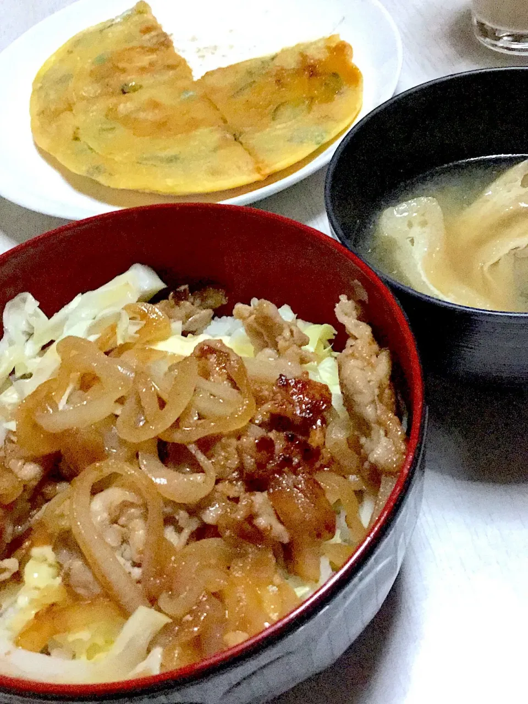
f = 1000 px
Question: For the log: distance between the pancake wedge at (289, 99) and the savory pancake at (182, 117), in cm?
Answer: They're about 5.4 cm apart.

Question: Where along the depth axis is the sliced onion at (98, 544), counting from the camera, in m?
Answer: That's 0.327 m.

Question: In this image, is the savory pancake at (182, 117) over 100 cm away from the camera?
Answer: no

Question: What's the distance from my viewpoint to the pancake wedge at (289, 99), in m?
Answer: The pancake wedge at (289, 99) sits about 0.503 m away.

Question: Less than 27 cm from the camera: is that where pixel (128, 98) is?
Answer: no

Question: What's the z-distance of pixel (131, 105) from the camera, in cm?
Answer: The camera is 51.5 cm from pixel (131, 105).

